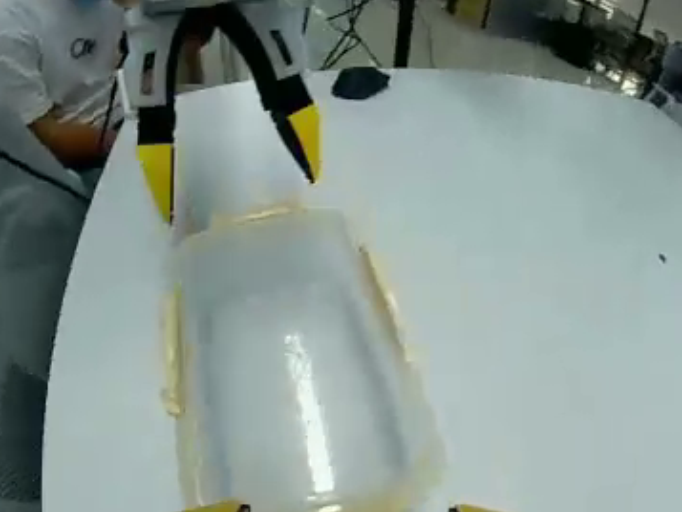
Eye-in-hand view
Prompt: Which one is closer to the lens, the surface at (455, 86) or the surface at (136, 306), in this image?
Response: surface at (136, 306)

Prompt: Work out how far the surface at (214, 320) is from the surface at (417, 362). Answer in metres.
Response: 0.14

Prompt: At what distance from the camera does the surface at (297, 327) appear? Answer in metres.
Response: 0.27

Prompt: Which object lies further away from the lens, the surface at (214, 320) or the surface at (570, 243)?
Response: surface at (570, 243)

